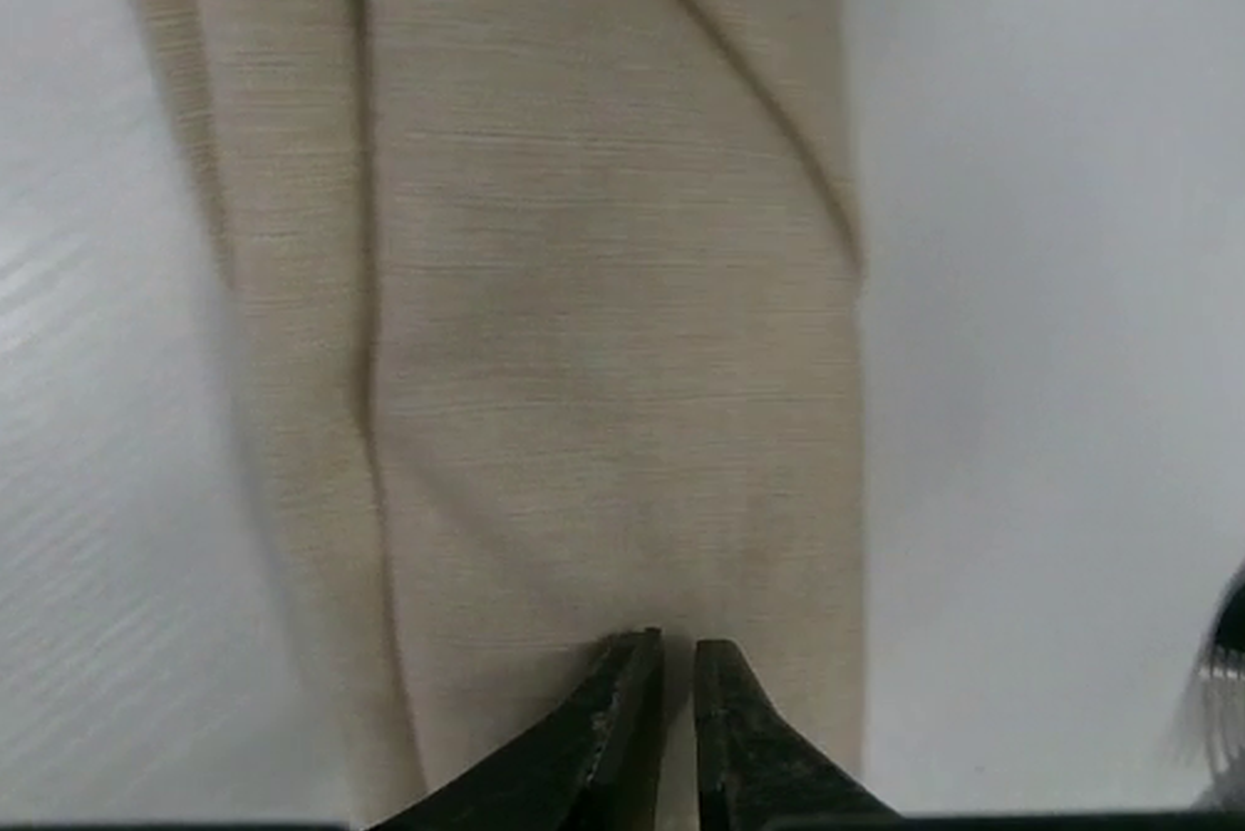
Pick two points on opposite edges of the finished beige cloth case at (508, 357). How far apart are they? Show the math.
True size ≈ 10.2 cm
Edge pixels: (248, 378), (854, 331)
Apparent size = √((854 − 248)² + (378 − 331)²) = 608 px
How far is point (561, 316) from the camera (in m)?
0.15
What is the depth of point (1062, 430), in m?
0.22
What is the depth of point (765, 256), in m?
0.17
